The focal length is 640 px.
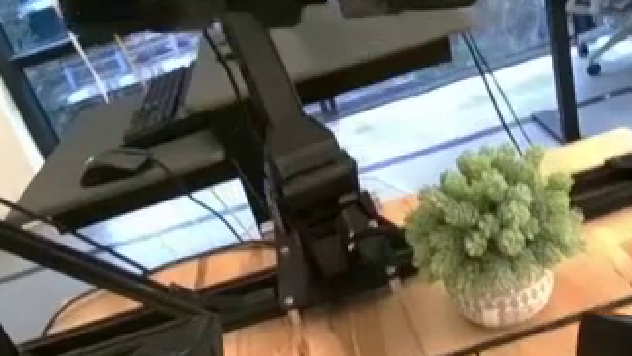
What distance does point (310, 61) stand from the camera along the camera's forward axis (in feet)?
3.328

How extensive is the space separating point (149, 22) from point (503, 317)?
368mm

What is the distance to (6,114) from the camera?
3.419 meters

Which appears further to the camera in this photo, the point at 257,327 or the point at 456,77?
the point at 456,77

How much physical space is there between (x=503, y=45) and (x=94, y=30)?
11.577 ft

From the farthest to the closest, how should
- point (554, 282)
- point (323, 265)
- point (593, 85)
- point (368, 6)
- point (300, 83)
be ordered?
point (593, 85) → point (300, 83) → point (323, 265) → point (554, 282) → point (368, 6)

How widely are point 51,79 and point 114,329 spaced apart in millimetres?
3199

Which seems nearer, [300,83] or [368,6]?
[368,6]

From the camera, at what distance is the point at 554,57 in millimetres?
2740

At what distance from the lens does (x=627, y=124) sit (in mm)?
2831

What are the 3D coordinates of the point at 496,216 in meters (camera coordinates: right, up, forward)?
(0.139, -0.030, 0.482)

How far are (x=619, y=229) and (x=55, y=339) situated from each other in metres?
0.603

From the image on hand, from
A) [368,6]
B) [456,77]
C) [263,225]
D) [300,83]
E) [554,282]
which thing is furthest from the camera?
[456,77]

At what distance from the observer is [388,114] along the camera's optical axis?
3692mm

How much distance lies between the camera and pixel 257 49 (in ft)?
2.095

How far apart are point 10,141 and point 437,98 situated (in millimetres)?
2347

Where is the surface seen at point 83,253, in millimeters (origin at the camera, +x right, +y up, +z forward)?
(-225, -74, 618)

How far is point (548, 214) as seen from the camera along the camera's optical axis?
0.483 metres

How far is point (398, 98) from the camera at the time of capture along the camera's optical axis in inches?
148.06

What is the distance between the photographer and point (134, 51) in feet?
11.344

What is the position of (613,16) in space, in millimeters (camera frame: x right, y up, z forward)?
(1635, 883, 3465)

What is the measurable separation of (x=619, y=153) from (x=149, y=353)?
2.521 feet

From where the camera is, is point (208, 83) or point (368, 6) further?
point (208, 83)
